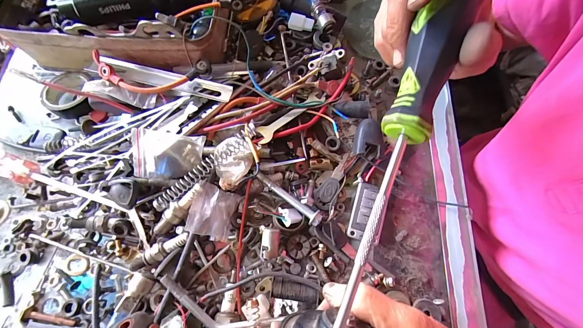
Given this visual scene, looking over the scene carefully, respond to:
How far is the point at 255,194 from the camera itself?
28.2cm

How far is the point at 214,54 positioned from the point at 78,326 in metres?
0.294

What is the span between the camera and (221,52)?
319 mm

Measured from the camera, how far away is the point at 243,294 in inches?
9.89

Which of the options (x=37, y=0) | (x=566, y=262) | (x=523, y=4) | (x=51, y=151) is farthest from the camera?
(x=37, y=0)

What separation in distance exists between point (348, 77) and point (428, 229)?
185mm

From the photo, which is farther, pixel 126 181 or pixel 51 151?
pixel 51 151

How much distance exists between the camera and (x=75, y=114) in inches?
12.41

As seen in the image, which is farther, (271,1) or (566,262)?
(271,1)

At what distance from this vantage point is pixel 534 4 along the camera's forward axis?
24.7 centimetres

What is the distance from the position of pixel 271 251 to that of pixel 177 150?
0.425ft

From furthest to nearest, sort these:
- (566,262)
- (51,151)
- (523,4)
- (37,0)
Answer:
(37,0), (51,151), (523,4), (566,262)

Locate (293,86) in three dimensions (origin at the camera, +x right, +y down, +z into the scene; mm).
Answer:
(2, -84, 298)

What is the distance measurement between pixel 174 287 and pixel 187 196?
0.257 ft

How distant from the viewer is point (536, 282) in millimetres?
248

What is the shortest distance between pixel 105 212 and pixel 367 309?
0.859ft

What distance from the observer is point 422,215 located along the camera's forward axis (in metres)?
0.284

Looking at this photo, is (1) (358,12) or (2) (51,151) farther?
(1) (358,12)

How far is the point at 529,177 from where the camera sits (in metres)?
0.249

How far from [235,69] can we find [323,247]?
220 millimetres

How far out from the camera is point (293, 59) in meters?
0.327

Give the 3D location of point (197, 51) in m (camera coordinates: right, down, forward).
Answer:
(-0.101, -0.121, 0.294)

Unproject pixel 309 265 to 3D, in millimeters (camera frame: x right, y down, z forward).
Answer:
(17, 98, 264)
